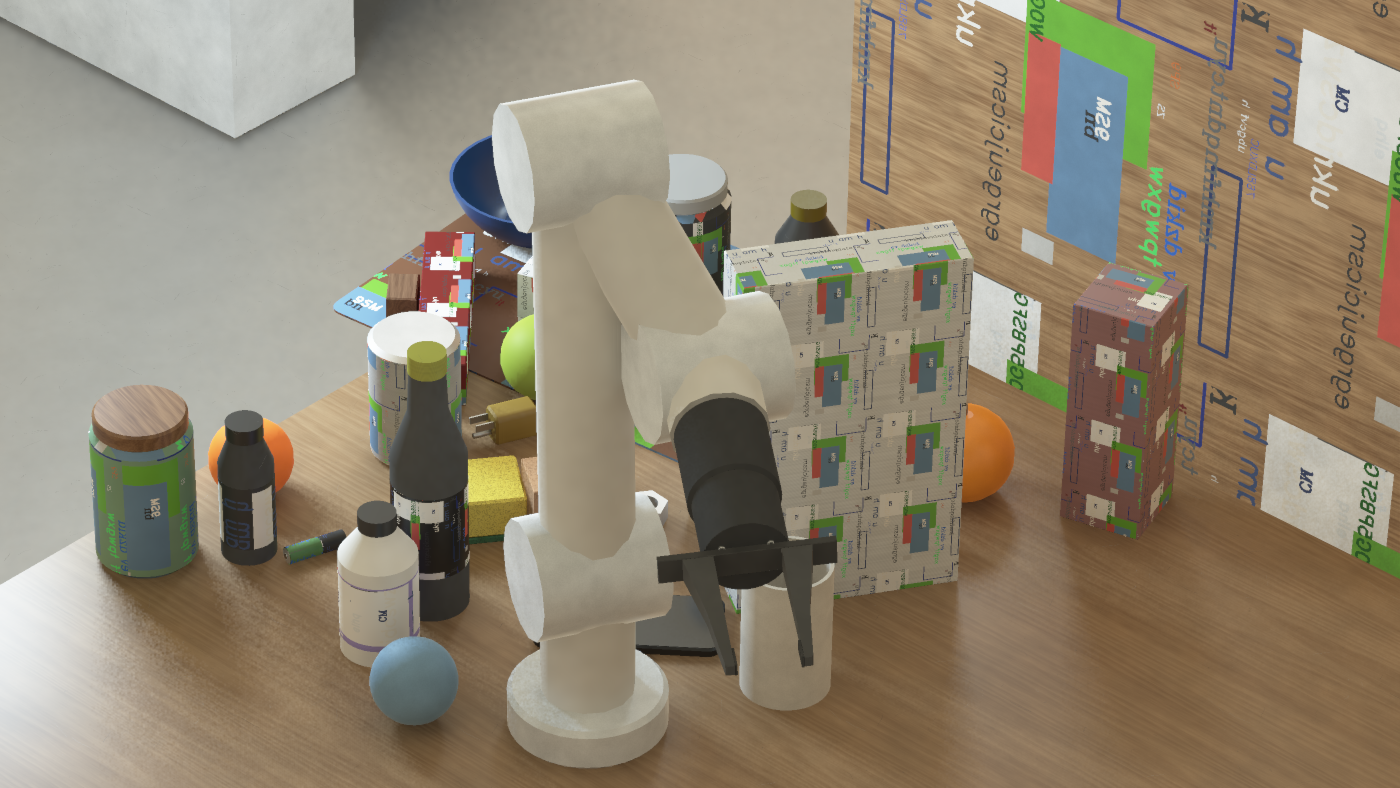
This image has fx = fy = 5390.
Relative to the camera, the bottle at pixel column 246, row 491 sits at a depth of 13.7 ft.
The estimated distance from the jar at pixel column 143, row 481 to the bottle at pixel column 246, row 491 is 0.3 ft.
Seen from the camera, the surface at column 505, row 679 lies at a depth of 13.5 ft.
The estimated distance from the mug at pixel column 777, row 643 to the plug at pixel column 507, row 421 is 1.3 ft.
